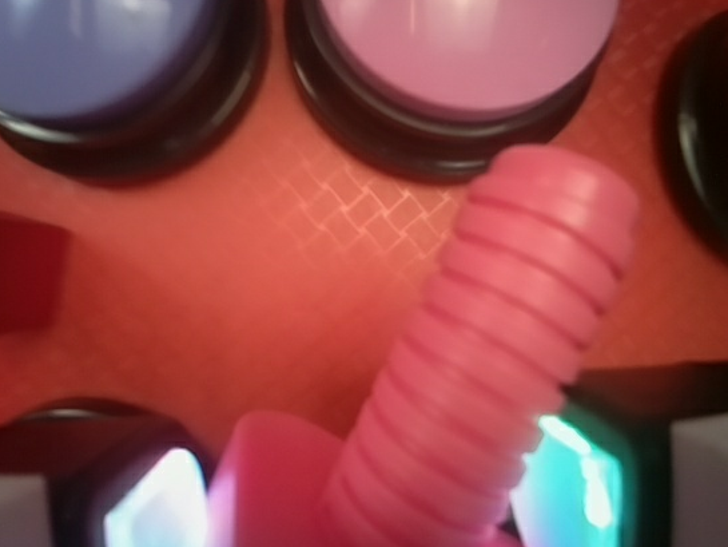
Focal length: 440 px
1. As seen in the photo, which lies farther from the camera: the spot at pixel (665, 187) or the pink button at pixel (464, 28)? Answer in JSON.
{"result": "spot at pixel (665, 187)"}
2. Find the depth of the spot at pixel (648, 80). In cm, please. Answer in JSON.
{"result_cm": 13.2}
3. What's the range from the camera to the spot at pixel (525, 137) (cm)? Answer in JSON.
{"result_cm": 11.3}
